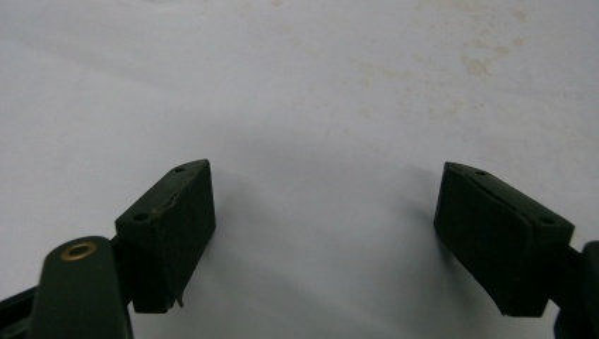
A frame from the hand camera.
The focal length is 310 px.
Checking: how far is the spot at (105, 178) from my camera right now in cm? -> Depth: 11.3 cm.
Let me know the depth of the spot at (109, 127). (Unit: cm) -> Estimated at 12.3 cm.
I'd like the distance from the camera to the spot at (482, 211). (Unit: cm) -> Roughly 7.4 cm from the viewpoint.
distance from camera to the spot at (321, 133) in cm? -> About 12.3 cm from the camera.
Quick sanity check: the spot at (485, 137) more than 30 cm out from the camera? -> no
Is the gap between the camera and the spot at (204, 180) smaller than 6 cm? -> no
